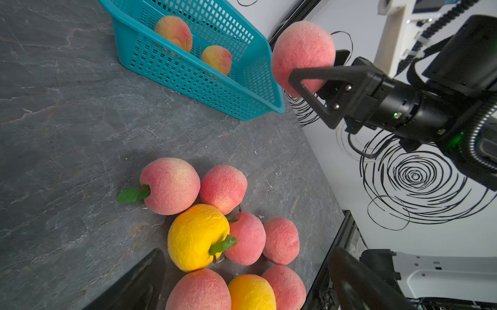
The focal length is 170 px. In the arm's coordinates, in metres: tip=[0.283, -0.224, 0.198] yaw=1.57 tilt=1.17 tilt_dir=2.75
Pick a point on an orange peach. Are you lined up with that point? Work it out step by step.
Orange peach: pixel (216, 56)
Spot straight below the gripper: (145, 263)
Error right in the picture ≈ 0.022 m
Error up in the picture ≈ 0.372 m
Picture right, in the arm's axes = (cos(yaw), sin(yaw)) = (cos(1.57), sin(1.57)) = (0.001, 1.000)
Picture up, in the arm's axes = (-sin(yaw), cos(yaw)) = (-1.000, 0.001)
Move = error right · picture right + error up · picture up = 0.022 · (0.001, 1.000) + 0.372 · (-1.000, 0.001) = (-0.372, 0.022) m
Target = tip + move = (0.283, -0.224) + (-0.372, 0.022) = (-0.089, -0.202) m
Distance to move = √((-0.372)² + 0.022²) = 0.373 m
Lined up (within 0.02 m)? 0.373 ≥ 0.02, so no
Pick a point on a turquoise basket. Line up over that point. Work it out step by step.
Turquoise basket: pixel (246, 94)
Spot straight below the gripper: (145, 263)
Error right in the picture ≈ 0.076 m
Error up in the picture ≈ 0.264 m
Picture right, in the arm's axes = (cos(yaw), sin(yaw)) = (cos(1.57), sin(1.57)) = (0.001, 1.000)
Picture up, in the arm's axes = (-sin(yaw), cos(yaw)) = (-1.000, 0.001)
Move = error right · picture right + error up · picture up = 0.076 · (0.001, 1.000) + 0.264 · (-1.000, 0.001) = (-0.264, 0.076) m
Target = tip + move = (0.283, -0.224) + (-0.264, 0.076) = (0.019, -0.148) m
Distance to move = √((-0.264)² + 0.076²) = 0.275 m
Already lined up (within 0.02 m)? 0.275 ≥ 0.02, so no
